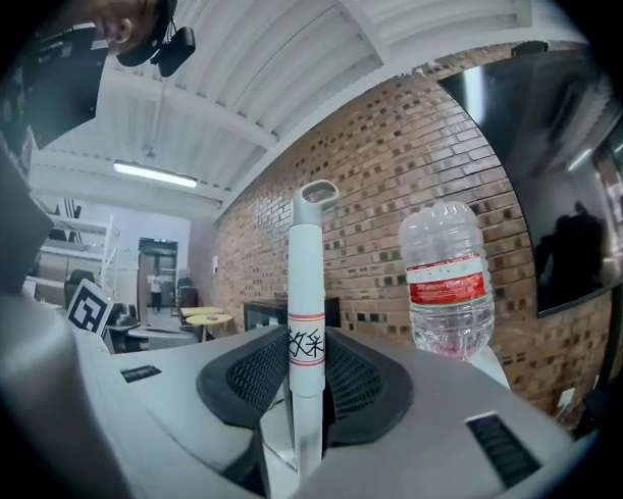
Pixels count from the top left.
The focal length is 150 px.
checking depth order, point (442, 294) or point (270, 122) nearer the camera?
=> point (442, 294)
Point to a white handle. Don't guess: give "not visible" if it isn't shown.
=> (311, 281)
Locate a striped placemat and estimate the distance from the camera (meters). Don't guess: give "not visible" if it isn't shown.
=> not visible
